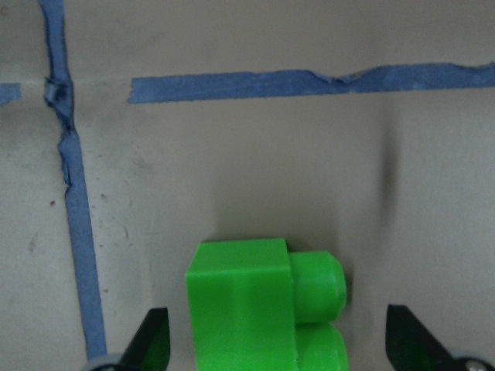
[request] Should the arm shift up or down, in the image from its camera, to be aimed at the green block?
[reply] Up
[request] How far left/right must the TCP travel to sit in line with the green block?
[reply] Left 1.0 cm
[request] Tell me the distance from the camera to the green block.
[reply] About 12.7 cm
